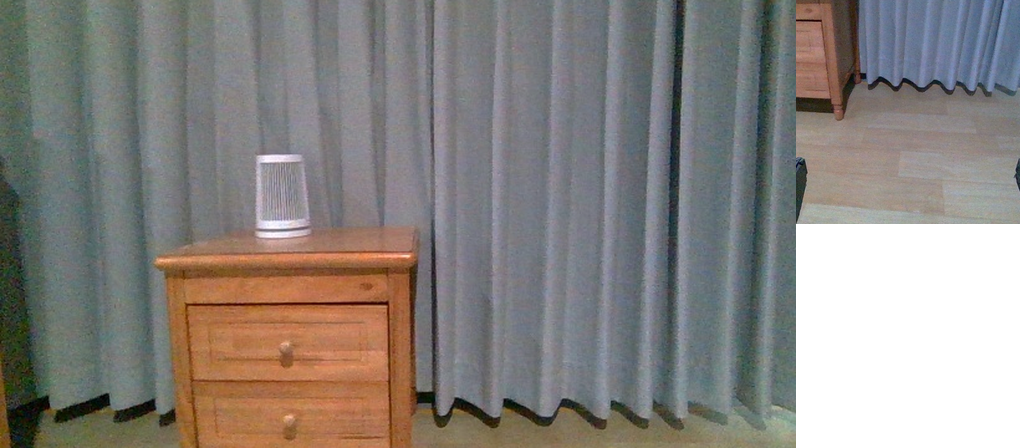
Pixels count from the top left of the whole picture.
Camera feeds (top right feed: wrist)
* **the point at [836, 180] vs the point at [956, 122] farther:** point at [956, 122]
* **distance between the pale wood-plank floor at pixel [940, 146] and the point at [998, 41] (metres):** 0.501
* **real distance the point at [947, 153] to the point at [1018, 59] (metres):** 0.531
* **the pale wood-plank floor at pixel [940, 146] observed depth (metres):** 0.963
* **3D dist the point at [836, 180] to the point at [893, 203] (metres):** 0.196
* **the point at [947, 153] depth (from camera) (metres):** 0.934
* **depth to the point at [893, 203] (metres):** 0.735
